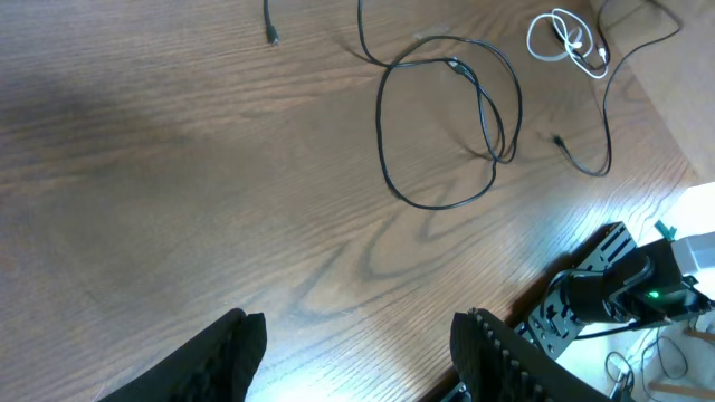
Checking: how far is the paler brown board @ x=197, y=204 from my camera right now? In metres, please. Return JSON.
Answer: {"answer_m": 0.382}
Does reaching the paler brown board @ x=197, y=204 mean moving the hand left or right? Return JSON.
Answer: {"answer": "left"}
